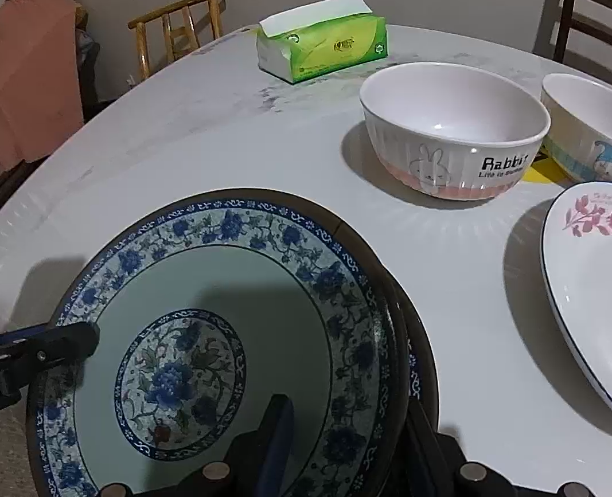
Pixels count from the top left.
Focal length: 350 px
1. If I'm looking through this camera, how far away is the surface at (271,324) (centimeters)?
15.2 cm.
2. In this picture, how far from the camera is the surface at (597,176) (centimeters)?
17.0 cm.
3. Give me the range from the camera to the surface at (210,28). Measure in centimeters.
122.4 cm.
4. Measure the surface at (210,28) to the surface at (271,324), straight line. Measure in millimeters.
1493 mm.
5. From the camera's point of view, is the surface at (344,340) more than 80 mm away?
Yep.
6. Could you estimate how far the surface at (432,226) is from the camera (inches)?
7.8 in.
